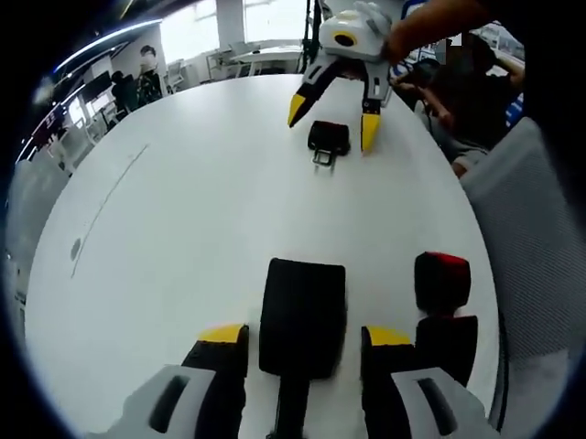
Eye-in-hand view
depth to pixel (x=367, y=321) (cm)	13.3
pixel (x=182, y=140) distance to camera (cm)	26.3
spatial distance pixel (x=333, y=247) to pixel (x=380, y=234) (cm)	4.9
